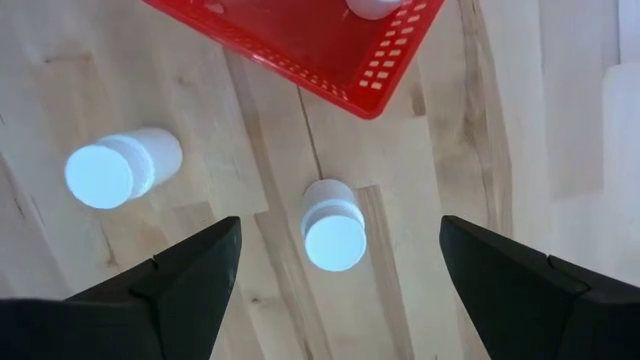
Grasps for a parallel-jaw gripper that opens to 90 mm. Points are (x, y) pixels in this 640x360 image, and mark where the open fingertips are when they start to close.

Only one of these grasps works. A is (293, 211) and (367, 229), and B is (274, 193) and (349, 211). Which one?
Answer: A

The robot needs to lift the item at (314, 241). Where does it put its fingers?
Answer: [[285, 228], [377, 212]]

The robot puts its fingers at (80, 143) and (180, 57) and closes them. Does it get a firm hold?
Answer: No

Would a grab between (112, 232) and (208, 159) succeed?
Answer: No

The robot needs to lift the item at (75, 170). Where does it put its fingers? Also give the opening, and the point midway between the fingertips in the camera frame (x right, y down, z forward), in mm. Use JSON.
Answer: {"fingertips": [[106, 117], [153, 206]], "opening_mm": 60, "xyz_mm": [-116, -9, 200]}

